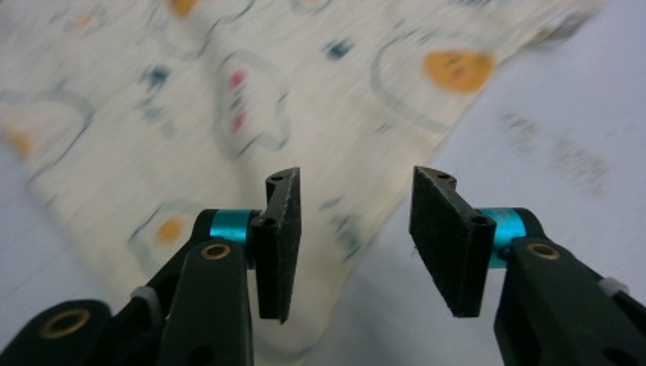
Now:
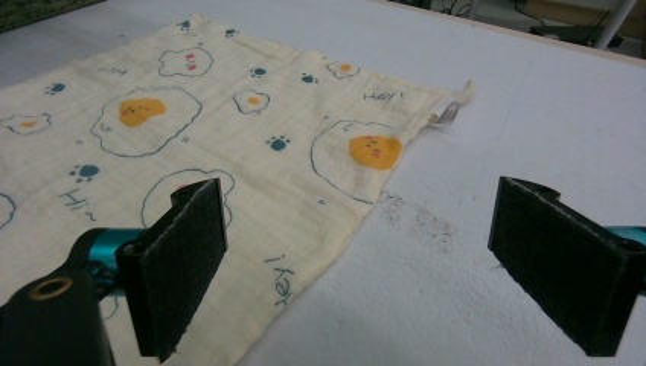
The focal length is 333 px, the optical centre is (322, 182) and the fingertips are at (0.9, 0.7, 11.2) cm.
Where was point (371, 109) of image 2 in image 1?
[459, 16]
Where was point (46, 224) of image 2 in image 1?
[124, 138]
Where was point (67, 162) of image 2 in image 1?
[133, 65]
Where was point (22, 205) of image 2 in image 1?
[93, 117]
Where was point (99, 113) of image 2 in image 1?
[154, 5]
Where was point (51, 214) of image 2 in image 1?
[125, 128]
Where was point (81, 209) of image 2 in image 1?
[158, 124]
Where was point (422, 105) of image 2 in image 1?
[530, 15]
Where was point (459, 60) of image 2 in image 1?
out of view
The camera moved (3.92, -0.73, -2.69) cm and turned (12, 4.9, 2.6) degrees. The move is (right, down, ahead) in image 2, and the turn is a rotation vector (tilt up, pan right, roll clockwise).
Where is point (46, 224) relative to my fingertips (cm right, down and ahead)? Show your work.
Match in image 1: (124, 138)
Lens distortion: small
Without the rotation = (124, 138) rotated by (-12, -4.9, -2.6) degrees = (84, 218)
Parallax in x = 84 - 46 = 38 px
Pixels from centre = 84 - 322 = -238 px
Depth = (focal length · move right - pixels from centre · move ahead) / parallax = (333 · 3.92 - (-238) · (-2.69)) / 38 = (1305.36 - 640.22) / 38 = 665.14 / 38 = 17.5 cm
Right of the camera ≈ -14.7 cm
Down from the camera ≈ 2.3 cm
From the fingertips = (right, down, depth) - fingertips = (-14.7, 2.3, 17.5) - (0.9, 0.7, 11.2) = (-15.6, 1.6, 6.3) cm
Would closing now pinch that exact spot? no
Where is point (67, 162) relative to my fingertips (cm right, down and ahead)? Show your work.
Match in image 1: (133, 65)
Lens distortion: small
Without the rotation = (133, 65) rotated by (-12, -4.9, -2.6) degrees = (100, 144)
Parallax in x = 100 - 67 = 33 px
Pixels from centre = 100 - 322 = -222 px
Depth = (focal length · move right - pixels from centre · move ahead) / parallax = (333 · 3.92 - (-222) · (-2.69)) / 33 = (1305.36 - 597.18) / 33 = 708.18 / 33 = 21.5 cm
Right of the camera ≈ -16.6 cm
Down from the camera ≈ -1.3 cm
From the fingertips = (right, down, depth) - fingertips = (-16.6, -1.3, 21.5) - (0.9, 0.7, 11.2) = (-17.5, -2.0, 10.3) cm
Would closing now pinch that exact spot? no
